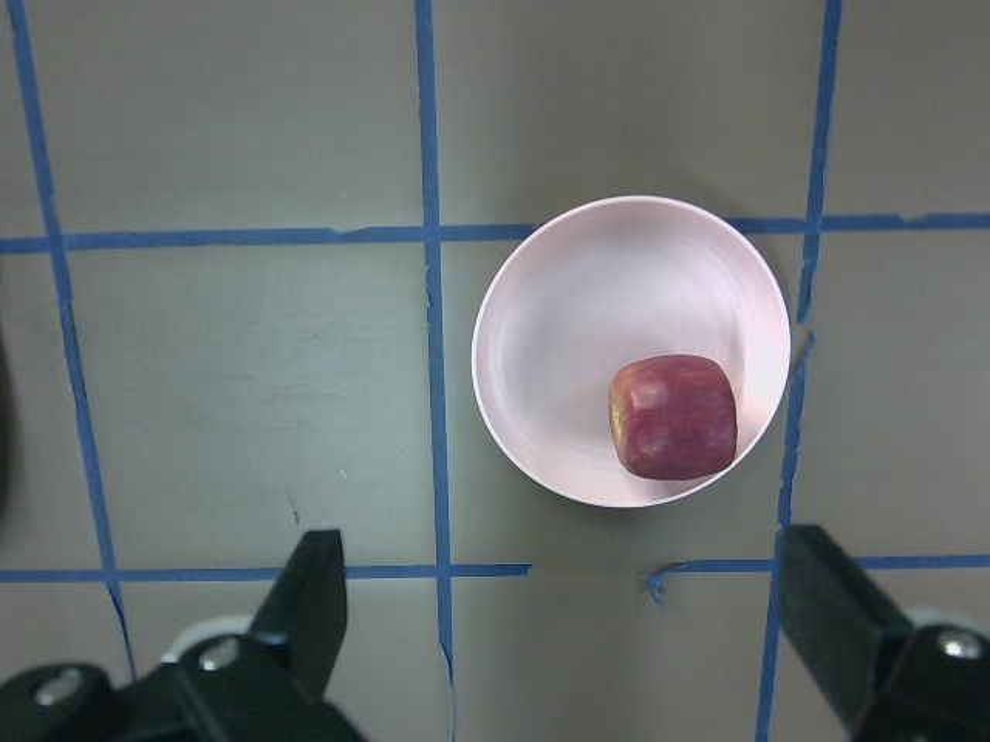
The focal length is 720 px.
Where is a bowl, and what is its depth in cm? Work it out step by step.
Location: (627, 279)
Edges: (472, 351), (789, 351)
Size in pixels = 789 − 472 = 317 px
Physical size ≈ 19.5 cm
Depth = focal length × physical size ÷ size in pixels = 720 × 19.5 ÷ 317 = 44.3 cm
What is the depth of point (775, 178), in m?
0.445
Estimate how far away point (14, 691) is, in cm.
9.2
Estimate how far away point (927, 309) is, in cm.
46.6
